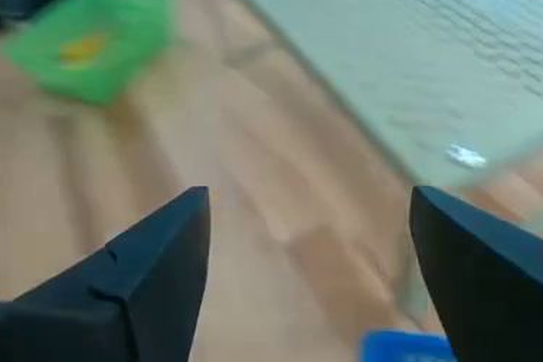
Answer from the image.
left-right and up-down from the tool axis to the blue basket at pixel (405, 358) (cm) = 5.2 to the right, 13.0 down
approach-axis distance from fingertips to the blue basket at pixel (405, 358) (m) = 0.074
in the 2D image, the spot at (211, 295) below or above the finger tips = below
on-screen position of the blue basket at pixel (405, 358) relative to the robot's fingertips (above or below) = below
